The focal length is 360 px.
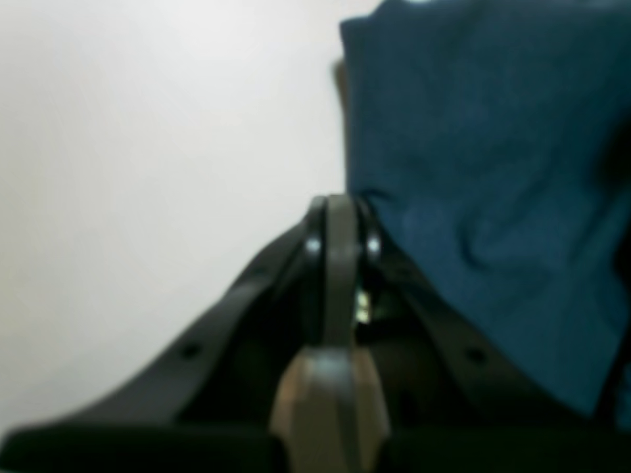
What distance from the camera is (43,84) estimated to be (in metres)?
0.103

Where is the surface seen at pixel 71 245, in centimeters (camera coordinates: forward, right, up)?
(10.7, -7.1, -0.3)

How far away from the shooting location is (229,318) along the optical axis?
0.231ft

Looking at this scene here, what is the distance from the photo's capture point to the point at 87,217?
10.8 cm

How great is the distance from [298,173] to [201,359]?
74 millimetres

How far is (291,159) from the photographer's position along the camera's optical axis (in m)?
0.120

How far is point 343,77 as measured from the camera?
11.7 centimetres

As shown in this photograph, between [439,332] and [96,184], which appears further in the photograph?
[96,184]

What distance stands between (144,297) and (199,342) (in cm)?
5.9

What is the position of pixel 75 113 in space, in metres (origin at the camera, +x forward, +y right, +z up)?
(0.105, -0.068, 0.035)

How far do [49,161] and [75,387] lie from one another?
68mm

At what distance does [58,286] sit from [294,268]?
0.072m

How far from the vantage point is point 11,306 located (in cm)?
10.6

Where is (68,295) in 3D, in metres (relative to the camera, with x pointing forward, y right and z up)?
(0.108, -0.073, -0.018)

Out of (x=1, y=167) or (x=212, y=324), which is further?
(x=1, y=167)

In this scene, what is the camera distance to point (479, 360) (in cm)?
5.9

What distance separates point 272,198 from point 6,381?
9.5 cm

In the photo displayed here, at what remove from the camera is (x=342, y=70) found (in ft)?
0.384

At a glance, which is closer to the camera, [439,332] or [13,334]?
[439,332]

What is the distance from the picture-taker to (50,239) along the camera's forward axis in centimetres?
10.6
